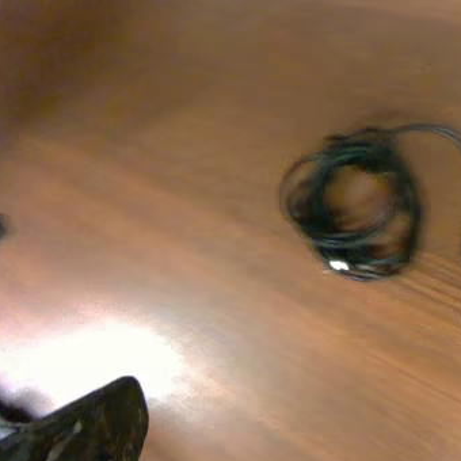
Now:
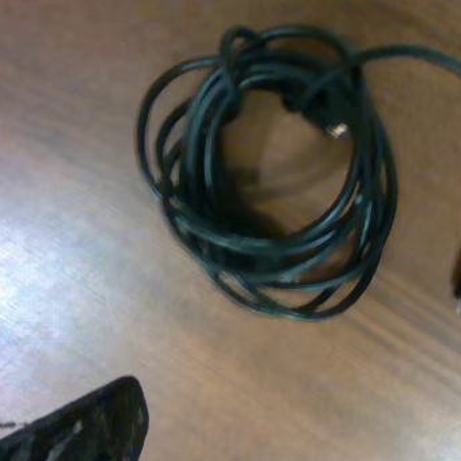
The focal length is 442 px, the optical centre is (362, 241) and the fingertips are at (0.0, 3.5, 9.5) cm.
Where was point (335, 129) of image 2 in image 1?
[382, 173]
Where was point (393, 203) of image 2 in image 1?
[419, 209]
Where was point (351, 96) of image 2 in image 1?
[387, 155]
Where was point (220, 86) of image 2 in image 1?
[322, 164]
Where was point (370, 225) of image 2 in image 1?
[409, 223]
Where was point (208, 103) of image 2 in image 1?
[315, 175]
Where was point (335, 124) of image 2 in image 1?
[381, 171]
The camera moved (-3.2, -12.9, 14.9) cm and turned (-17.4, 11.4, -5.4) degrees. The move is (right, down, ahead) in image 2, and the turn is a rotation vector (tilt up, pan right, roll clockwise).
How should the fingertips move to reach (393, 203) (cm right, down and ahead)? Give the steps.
In image 1: (419, 209)
Lens distortion: small
With the camera's turn undone = (419, 209) rotated by (17.4, -11.4, 5.4) degrees = (341, 69)
Disparity in y = 69 - 203 = -134 px
Pixels from centre = 69 - 241 = -172 px
Depth = (focal length · move down - pixels from centre · move ahead) / disparity = (442 · (-12.9) - (-172) · 14.9) / (-134) = (-5701.8 - (-2562.8)) / (-134) = -3139 / (-134) = 23.4 cm
Right of the camera = (x - centre x) · depth / focal length = (393 - 362) · 23.4 / 442 = 1.6 cm
Down from the camera = (y - centre y) · depth / focal length = (203 - 241) · 23.4 / 442 = -2.0 cm
From the fingertips = (right, down, depth) - fingertips = (1.6, -2.0, 23.4) - (0.0, 3.5, 9.5) = (1.6, -5.5, 13.9) cm
Between the fingers? no
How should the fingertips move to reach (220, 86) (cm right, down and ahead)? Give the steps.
In image 1: (322, 164)
Lens distortion: small
With the camera's turn undone = (322, 164) rotated by (17.4, -11.4, 5.4) degrees = (236, -2)
Disparity in y = -2 - 86 = -88 px
Pixels from centre = -2 - 241 = -243 px
Depth = (focal length · move down - pixels from centre · move ahead) / disparity = (442 · (-12.9) - (-243) · 14.9) / (-88) = (-5701.8 - (-3620.7)) / (-88) = -2081.1 / (-88) = 23.6 cm
Right of the camera = (x - centre x) · depth / focal length = (220 - 362) · 23.6 / 442 = -7.6 cm
Down from the camera = (y - centre y) · depth / focal length = (86 - 241) · 23.6 / 442 = -8.3 cm
From the fingertips = (right, down, depth) - fingertips = (-7.6, -8.3, 23.6) - (0.0, 3.5, 9.5) = (-7.6, -11.8, 14.1) cm
Between the fingers? no
